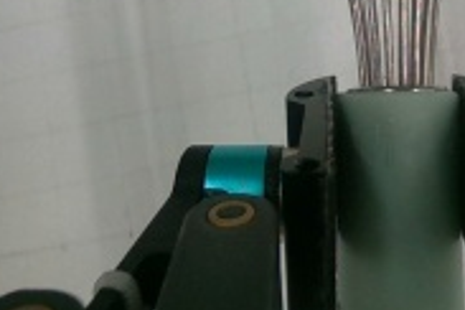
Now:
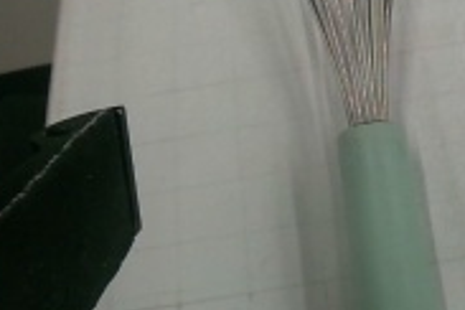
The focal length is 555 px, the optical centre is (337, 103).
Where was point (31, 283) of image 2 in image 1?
on the gripper
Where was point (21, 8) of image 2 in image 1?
out of view
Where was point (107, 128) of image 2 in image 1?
on the gripper
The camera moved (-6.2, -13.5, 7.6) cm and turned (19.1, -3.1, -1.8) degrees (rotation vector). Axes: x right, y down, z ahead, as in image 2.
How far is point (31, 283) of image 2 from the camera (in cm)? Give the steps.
Same point in image 1: it moves with the camera, so can't triangulate
Depth by eye ≈ 6.5 cm
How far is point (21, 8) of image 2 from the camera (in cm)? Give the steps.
Same point in image 1: out of view, so can't triangulate
Depth by eye ≈ 109.6 cm
